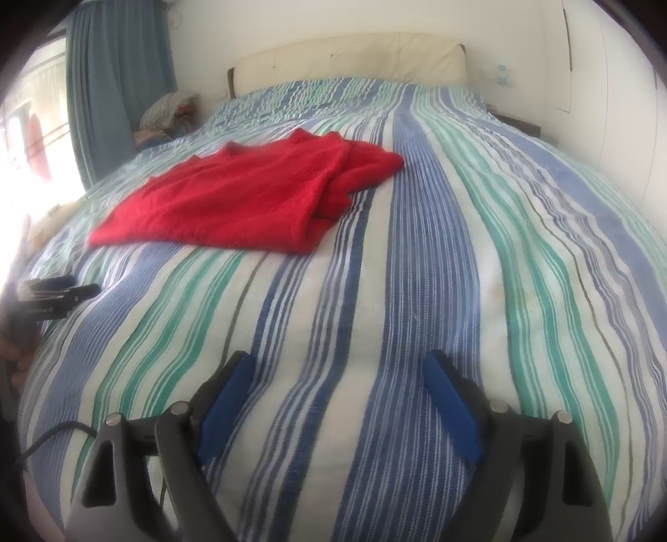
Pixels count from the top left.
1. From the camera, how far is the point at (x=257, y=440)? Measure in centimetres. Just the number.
7.3
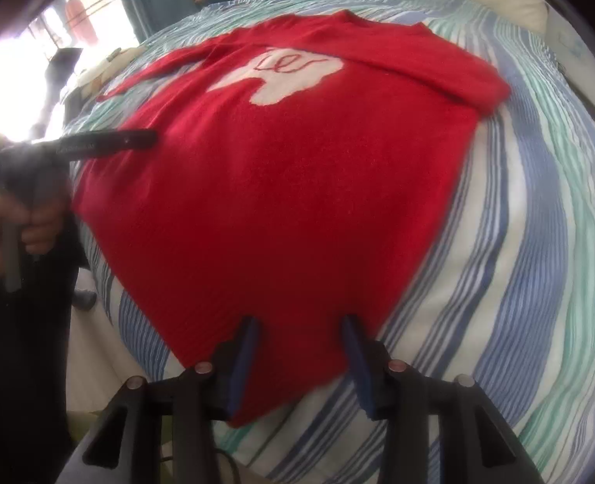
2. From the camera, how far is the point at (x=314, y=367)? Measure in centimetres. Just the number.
9.6
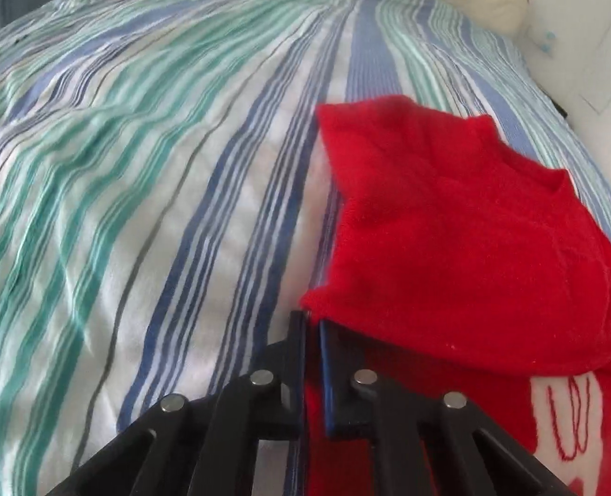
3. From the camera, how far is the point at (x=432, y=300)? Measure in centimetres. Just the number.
11.5
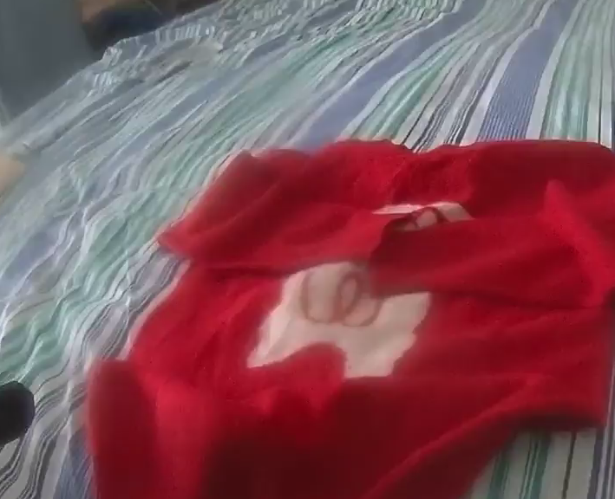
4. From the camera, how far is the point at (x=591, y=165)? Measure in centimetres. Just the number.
42.1
